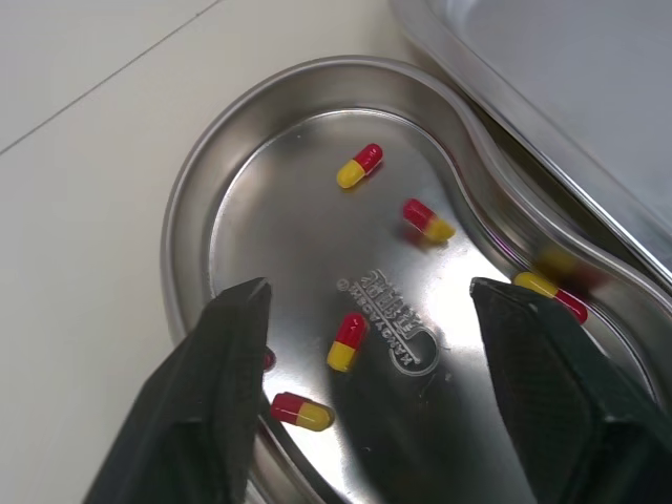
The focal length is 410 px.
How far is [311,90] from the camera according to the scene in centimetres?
15.9

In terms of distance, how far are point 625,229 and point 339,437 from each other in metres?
0.104

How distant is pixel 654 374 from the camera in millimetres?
116

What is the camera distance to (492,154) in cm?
12.9

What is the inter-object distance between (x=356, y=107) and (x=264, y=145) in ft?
0.133

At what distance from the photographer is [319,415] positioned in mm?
131

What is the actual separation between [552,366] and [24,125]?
25.9cm

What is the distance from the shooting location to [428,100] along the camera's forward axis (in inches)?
5.53

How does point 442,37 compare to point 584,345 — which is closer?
point 584,345

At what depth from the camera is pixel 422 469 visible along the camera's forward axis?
0.409 ft

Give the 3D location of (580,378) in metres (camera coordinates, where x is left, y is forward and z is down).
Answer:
(-0.036, 0.061, 0.019)

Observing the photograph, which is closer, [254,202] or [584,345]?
[584,345]

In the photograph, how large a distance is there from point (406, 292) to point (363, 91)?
76mm

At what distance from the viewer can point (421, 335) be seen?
139 millimetres

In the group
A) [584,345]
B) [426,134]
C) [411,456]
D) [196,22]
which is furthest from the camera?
[196,22]

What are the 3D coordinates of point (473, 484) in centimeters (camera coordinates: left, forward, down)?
(-4.0, 12.1, 6.9)

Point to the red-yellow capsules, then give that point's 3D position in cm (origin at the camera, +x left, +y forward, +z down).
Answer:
[358,166], at (-0.8, 15.8, -3.2)

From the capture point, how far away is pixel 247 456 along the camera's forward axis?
0.077m
